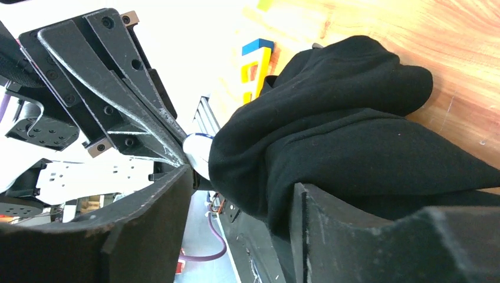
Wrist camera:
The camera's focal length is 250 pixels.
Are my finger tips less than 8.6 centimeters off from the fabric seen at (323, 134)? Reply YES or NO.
YES.
